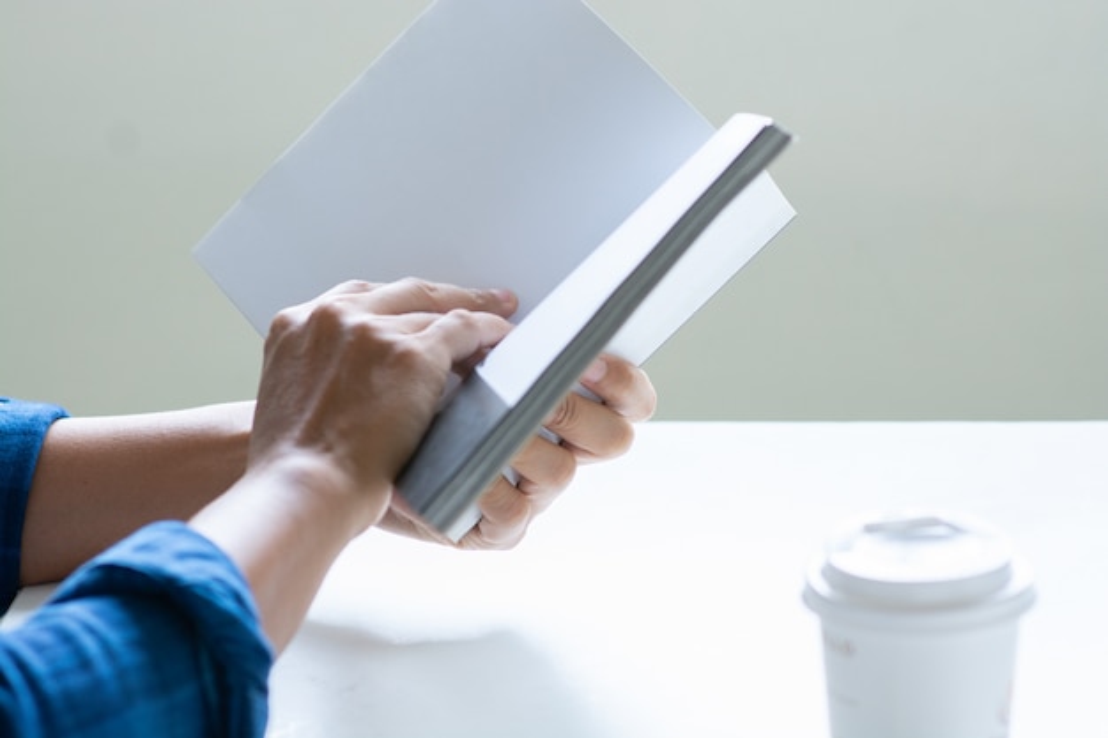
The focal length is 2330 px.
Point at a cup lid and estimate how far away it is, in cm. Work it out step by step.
Location: (917, 567)
Opposite edges: (813, 568), (1022, 567)
Span in pixels = √((1022 − 813)² + (568 − 567)²) = 209 px
Actual span ≈ 8.3 cm
Distance from the camera = focal length × actual span ÷ span in pixels = 2330 × 8.3 ÷ 209 = 92.5 cm
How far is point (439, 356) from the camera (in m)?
1.082
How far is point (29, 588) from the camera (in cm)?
131.5
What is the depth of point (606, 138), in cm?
120.4
